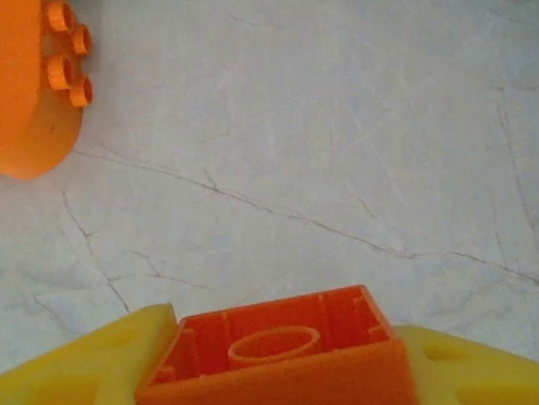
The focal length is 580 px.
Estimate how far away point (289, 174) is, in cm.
17.0
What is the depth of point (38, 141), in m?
0.152
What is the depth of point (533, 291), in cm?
16.2
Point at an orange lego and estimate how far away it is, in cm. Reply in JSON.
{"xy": [292, 388], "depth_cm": 6.0}
